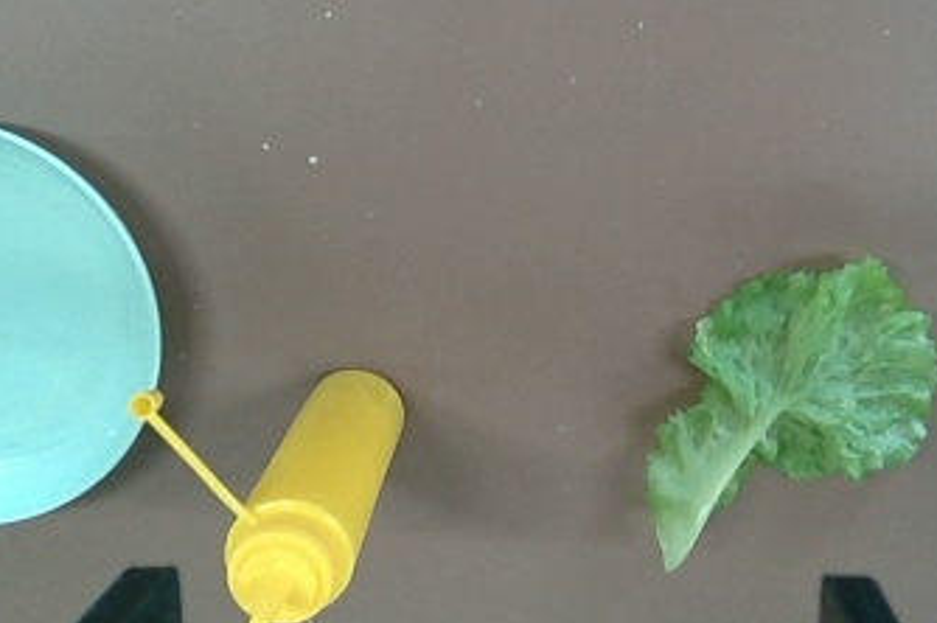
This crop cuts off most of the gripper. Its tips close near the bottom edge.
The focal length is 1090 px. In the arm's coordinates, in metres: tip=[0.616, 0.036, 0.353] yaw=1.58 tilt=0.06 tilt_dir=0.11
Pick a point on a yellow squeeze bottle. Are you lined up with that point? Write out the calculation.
Yellow squeeze bottle: at (298, 534)
Where the gripper would land: (546, 197)
Offset right in the image: about -0.087 m
Offset up in the image: about -0.094 m
Image right, in the arm's axes = (cos(yaw), sin(yaw)) = (cos(1.58), sin(1.58)) = (-0.009, 1.000)
Image up, in the arm's axes = (-sin(yaw), cos(yaw)) = (-1.000, -0.009)
Move = offset right * image right + offset up * image up = -0.087 * (-0.009, 1.000) + (-0.094) * (-1.000, -0.009) = (0.095, -0.086) m
Goal = tip + move = (0.616, 0.036) + (0.095, -0.086) = (0.711, -0.050) m
Distance to move = sqrt(0.095^2 + (-0.086)^2) = 0.128 m
Lined up (within 0.02 m)? 0.128 >= 0.02, so no
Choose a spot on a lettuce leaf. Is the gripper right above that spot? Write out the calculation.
Lettuce leaf: at (820, 369)
Where the gripper would land: (546, 197)
Offset right in the image: about 0.128 m
Offset up in the image: about -0.082 m
Image right, in the arm's axes = (cos(yaw), sin(yaw)) = (cos(1.58), sin(1.58)) = (-0.009, 1.000)
Image up, in the arm's axes = (-sin(yaw), cos(yaw)) = (-1.000, -0.009)
Move = offset right * image right + offset up * image up = 0.128 * (-0.009, 1.000) + (-0.082) * (-1.000, -0.009) = (0.081, 0.129) m
Goal = tip + move = (0.616, 0.036) + (0.081, 0.129) = (0.697, 0.165) m
Distance to move = sqrt(0.081^2 + 0.129^2) = 0.152 m
Lined up (within 0.02 m)? 0.152 >= 0.02, so no
